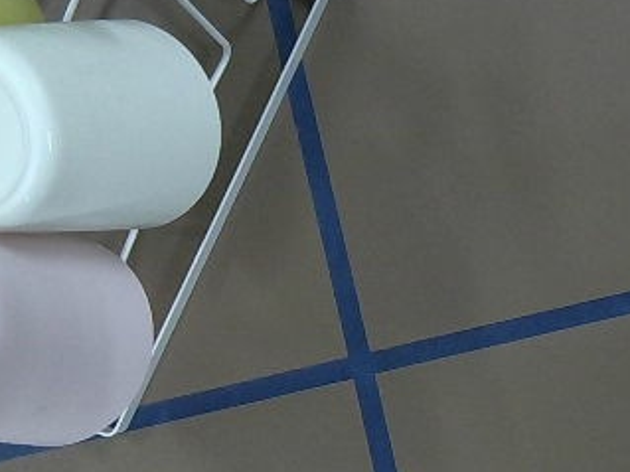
### what depth is point (107,186) at
11.8 in

### camera distance: point (101,267) less than point (119,465)?
Yes

### From where this photo was taken, how far away is point (500,293)?
16.1 in

### What is the depth value of point (378,251)?
16.5 in

